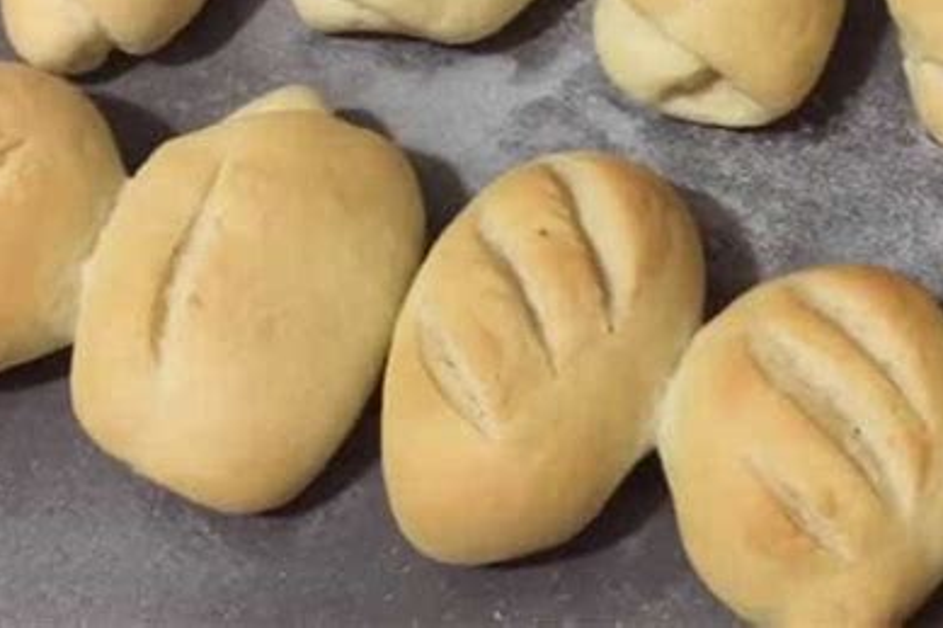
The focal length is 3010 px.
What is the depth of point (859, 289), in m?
0.721
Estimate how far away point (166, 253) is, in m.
0.751
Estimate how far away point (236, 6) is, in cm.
83.4
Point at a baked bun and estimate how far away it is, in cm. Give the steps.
Location: (246, 301)
Edge pixels: (158, 481), (333, 117)
Size in the image = sqrt((333 - 158)**2 + (481 - 117)**2) = 404 px
True size ~ 10.0 cm
Distance from the camera = focal length * true size / size in the image = 3010 * 10.0 / 404 = 74.5 cm
